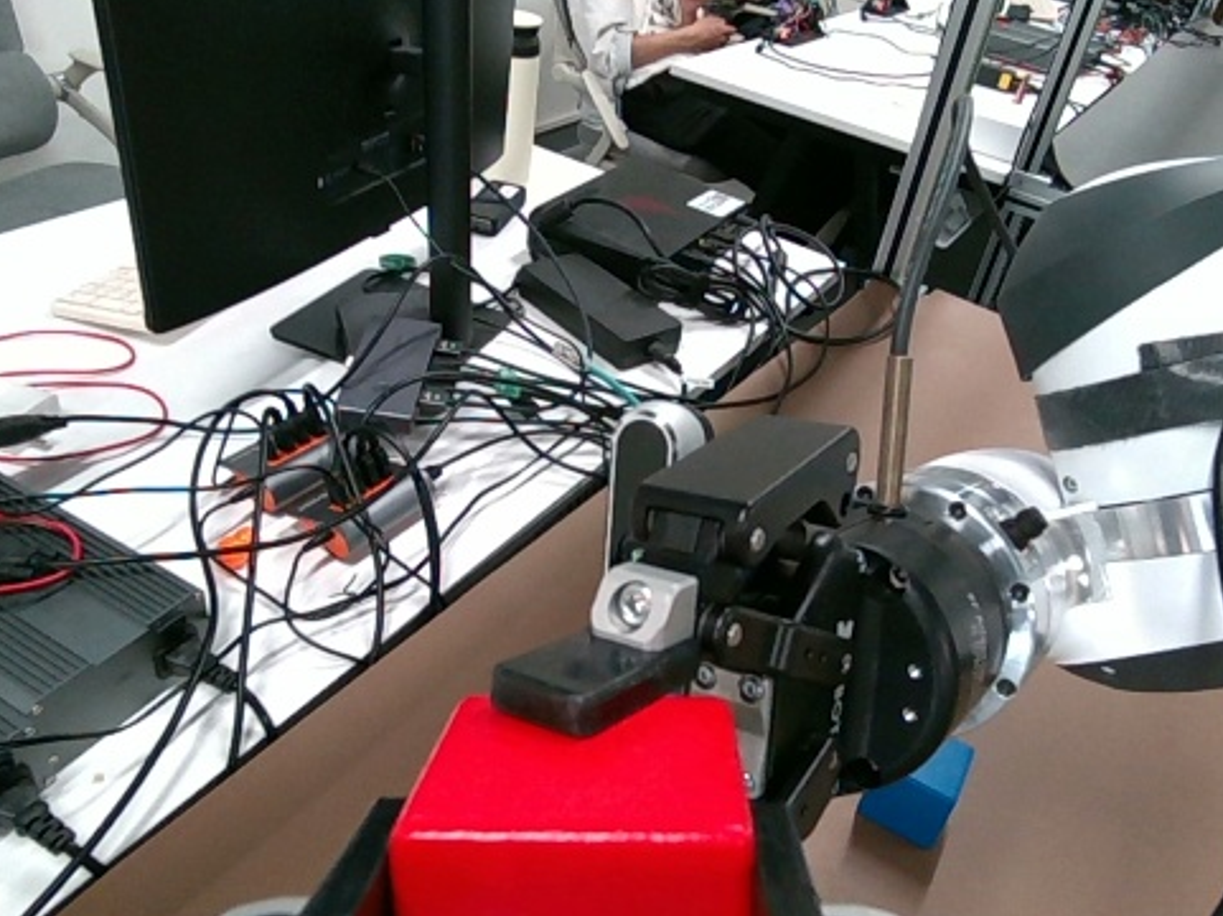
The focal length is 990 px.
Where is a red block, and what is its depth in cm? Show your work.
Position in the image: (568, 871)
Endpoints: (392, 889), (753, 889)
Apparent span = 753 - 392 = 361 px
True span ≈ 4.8 cm
Depth = focal length · true span / apparent span = 990 · 4.8 / 361 = 13.2 cm
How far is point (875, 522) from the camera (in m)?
0.28
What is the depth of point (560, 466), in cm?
85.1
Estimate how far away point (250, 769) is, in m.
0.58
